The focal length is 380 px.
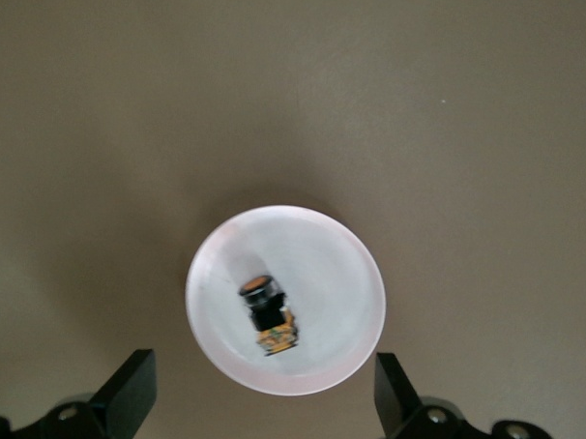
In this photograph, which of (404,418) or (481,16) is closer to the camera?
(404,418)

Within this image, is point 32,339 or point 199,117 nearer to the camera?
point 199,117

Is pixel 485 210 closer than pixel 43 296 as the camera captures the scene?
Yes

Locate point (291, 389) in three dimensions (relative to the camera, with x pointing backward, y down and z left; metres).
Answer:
(-0.359, 0.165, 0.002)

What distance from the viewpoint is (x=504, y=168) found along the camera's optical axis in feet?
1.070

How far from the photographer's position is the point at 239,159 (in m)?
0.348

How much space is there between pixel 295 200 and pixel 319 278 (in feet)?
0.253

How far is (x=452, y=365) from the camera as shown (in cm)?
35.9

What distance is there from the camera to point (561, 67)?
31.0 cm

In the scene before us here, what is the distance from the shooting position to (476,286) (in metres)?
0.345

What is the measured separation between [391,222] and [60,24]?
0.355m

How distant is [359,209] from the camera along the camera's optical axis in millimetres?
344

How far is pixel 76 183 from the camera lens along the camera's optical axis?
1.206 ft

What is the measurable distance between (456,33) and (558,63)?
0.087 meters

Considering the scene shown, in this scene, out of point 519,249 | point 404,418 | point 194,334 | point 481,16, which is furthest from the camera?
point 194,334

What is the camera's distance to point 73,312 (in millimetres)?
391

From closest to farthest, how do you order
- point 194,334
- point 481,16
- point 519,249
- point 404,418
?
point 404,418 → point 481,16 → point 519,249 → point 194,334

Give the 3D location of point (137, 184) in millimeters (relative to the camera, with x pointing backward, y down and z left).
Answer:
(-362, -34, 150)

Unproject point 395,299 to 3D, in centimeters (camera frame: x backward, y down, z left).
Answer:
(-35.4, 7.6, -9.8)

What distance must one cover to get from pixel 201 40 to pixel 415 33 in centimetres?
18.6

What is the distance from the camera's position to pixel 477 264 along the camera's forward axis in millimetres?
341

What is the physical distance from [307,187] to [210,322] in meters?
0.163

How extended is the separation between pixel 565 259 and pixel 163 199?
375mm
